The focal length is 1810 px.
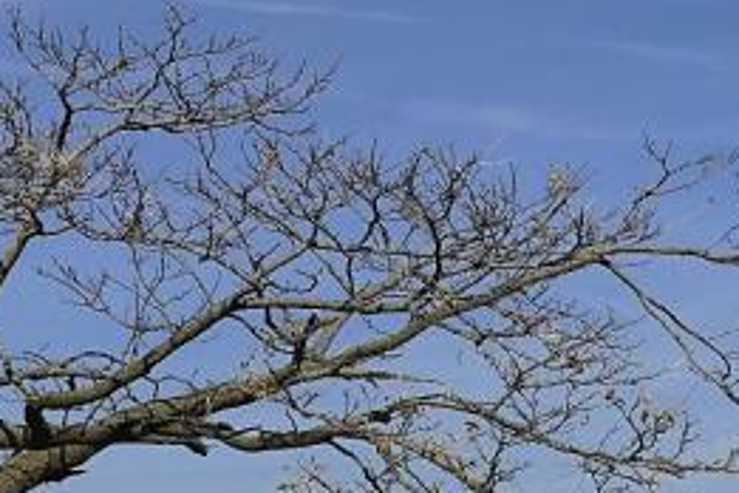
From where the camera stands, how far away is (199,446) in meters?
12.4

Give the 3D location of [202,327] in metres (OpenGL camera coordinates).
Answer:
(-1.13, -0.54, -12.13)

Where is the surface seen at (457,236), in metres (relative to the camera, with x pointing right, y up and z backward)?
(0.57, 0.06, -12.06)

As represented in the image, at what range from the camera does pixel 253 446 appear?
1239cm

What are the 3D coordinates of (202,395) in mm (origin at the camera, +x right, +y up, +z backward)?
(-1115, -993, -12006)

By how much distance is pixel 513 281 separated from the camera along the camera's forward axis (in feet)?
40.1

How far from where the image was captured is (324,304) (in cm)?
1211

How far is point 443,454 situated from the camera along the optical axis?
11717 mm

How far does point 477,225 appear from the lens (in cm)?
1205

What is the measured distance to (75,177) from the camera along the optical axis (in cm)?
1226

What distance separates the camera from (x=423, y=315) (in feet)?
39.9

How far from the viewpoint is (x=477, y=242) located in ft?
39.8

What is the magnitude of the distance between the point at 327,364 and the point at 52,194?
219 cm
